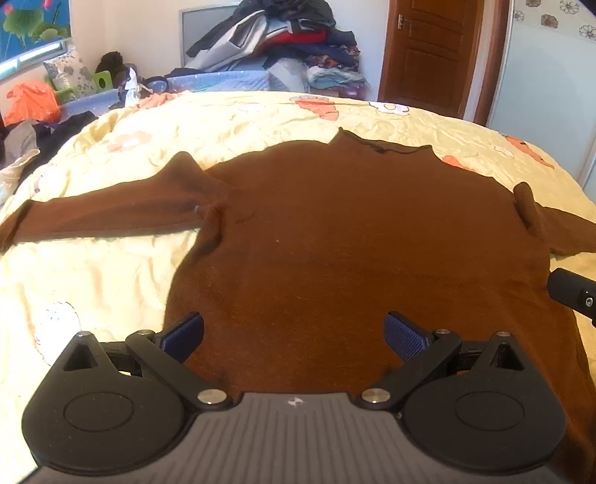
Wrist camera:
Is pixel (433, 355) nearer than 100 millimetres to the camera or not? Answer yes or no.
yes
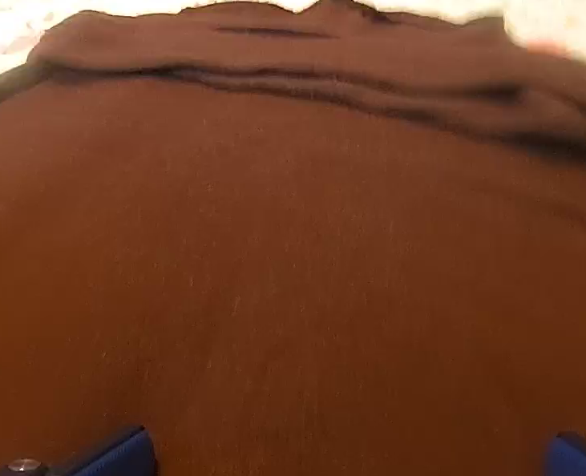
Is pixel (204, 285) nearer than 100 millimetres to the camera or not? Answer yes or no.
no
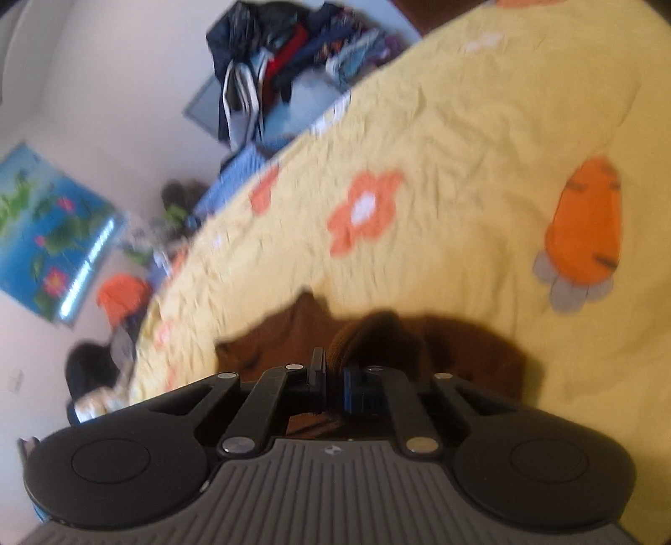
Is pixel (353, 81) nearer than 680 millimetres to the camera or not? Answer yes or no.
no
